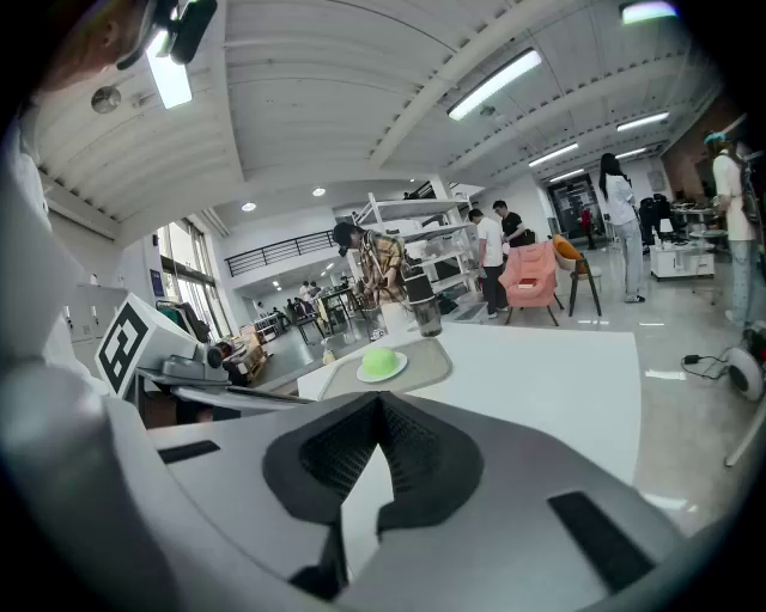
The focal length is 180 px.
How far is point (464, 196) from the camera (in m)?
2.75
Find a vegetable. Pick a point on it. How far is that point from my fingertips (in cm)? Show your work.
Where the fingertips would meet: at (370, 388), depth ≈ 10.7 cm
Vegetable: at (381, 360), depth ≈ 47.2 cm
Forward = object depth − fingertip depth = 47.2 − 10.7 = 36.5 cm
Right of the fingertips ≈ 0.6 cm
Down from the fingertips ≈ 10.1 cm
Total distance = √(forward² + right² + down²) = √(36.5² + 0.6² + 10.1²) = 37.9 cm
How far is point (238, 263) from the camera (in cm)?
592.4
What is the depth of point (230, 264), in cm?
578.1
